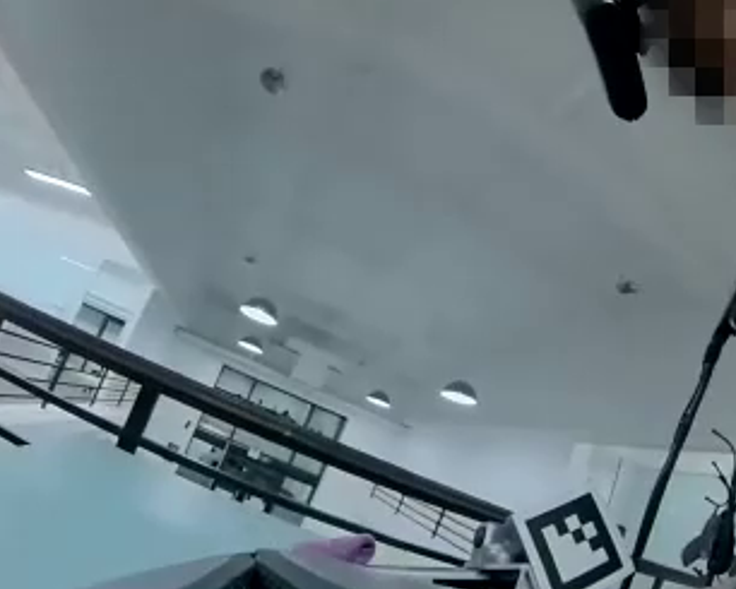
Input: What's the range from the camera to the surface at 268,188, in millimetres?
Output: 3917 mm
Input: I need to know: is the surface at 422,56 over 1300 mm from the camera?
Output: yes
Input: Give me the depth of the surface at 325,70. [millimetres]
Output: 2766 mm
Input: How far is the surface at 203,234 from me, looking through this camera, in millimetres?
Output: 4738 mm
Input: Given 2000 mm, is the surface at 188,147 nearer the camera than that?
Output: no
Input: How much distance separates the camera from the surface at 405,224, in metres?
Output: 3.895 m
